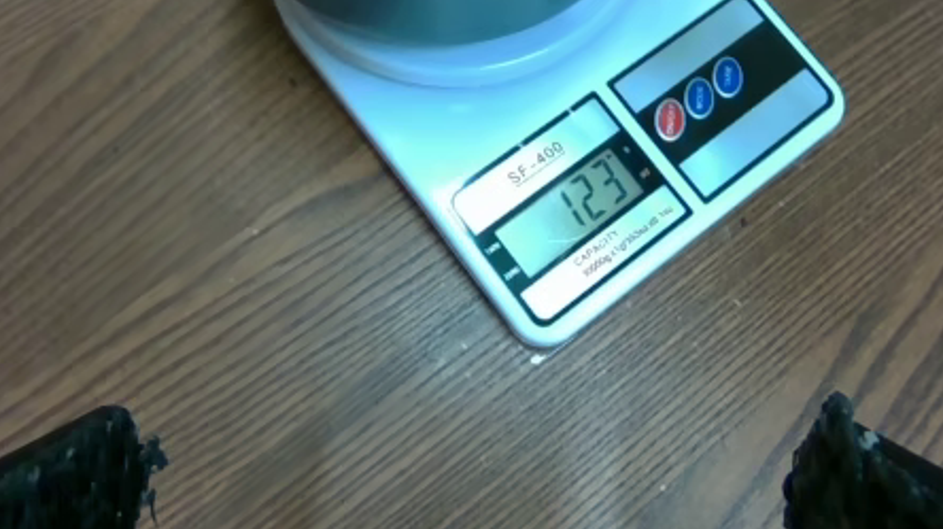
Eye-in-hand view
Operator: The gripper needs to line up with the scale near <623, 117>; what side-to-side move does that take?
(A) left 0.051 m (B) right 0.051 m
Robot: (B) right 0.051 m
Operator: Identify whether the display near <580, 202> is left or right of the gripper in the image.
(A) left (B) right
Robot: (B) right
Operator: Can you tell me how I should move the hand, sideways, vertically and forward or back, to get to the blue bowl near <430, 9>?
(A) left 0.014 m, then up 0.037 m, then forward 0.121 m (B) left 0.014 m, then down 0.037 m, then forward 0.121 m
Robot: (A) left 0.014 m, then up 0.037 m, then forward 0.121 m
